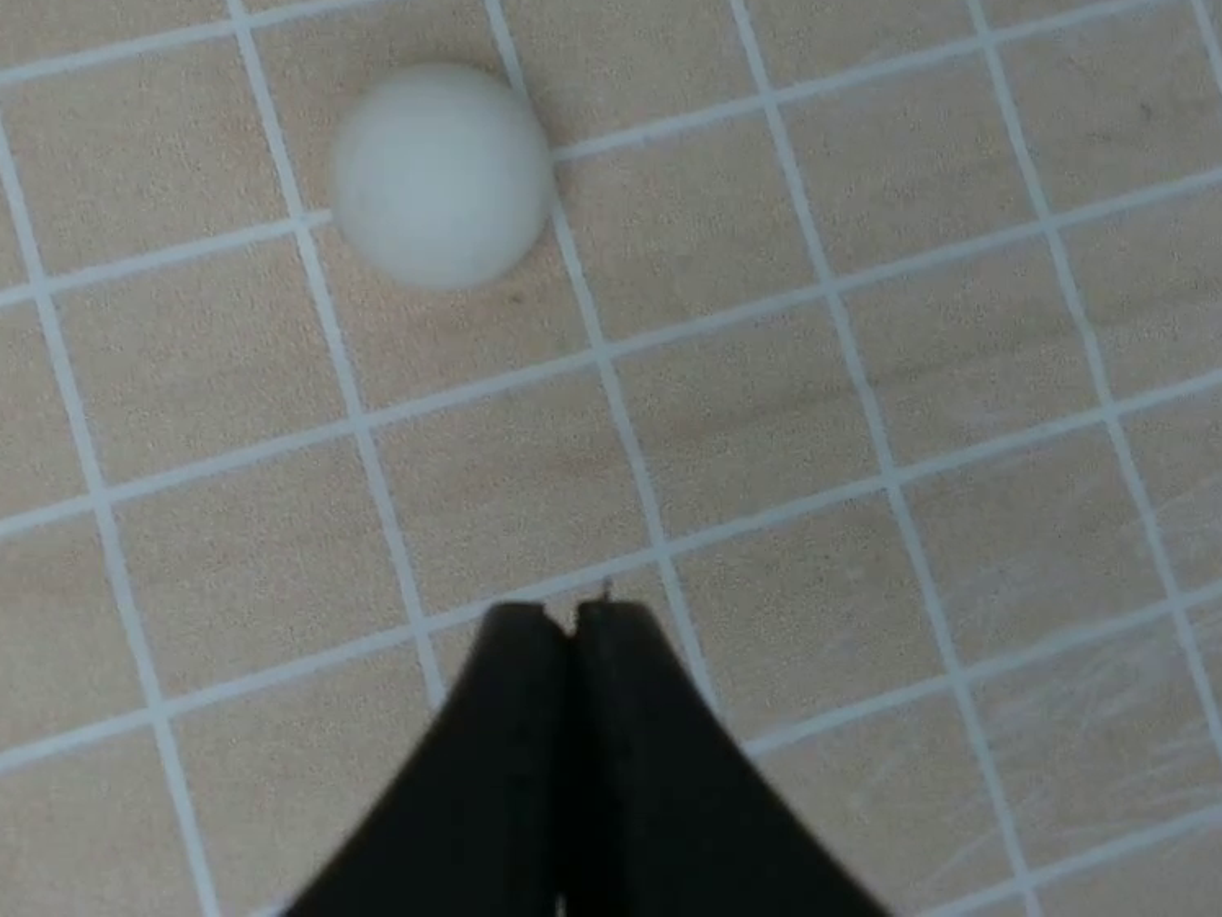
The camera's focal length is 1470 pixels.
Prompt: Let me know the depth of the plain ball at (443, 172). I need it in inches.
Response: ~9.7 in

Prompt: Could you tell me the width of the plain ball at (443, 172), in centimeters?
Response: ~3.9 cm

